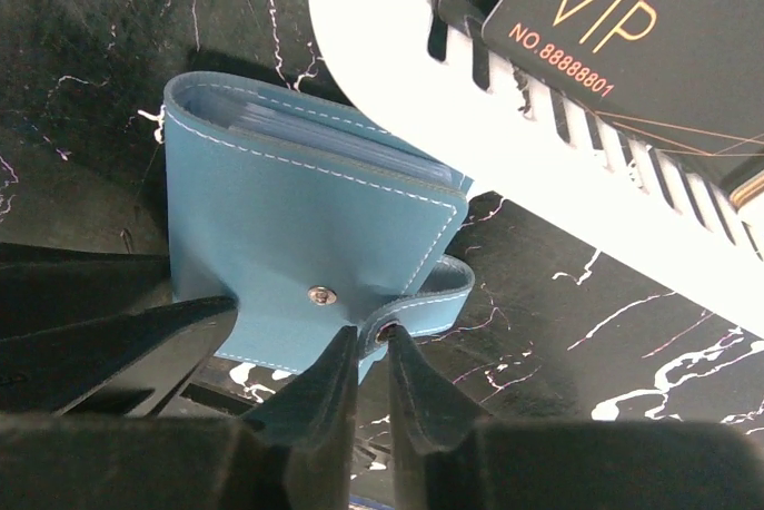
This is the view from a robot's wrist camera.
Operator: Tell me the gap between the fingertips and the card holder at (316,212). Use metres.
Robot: 0.049 metres
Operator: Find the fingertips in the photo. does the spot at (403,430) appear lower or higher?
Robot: lower
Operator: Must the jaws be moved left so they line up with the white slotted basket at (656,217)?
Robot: no
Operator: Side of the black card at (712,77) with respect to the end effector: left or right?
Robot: right
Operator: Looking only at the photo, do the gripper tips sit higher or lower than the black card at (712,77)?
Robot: lower
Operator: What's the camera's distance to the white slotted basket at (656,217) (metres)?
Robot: 0.089 metres
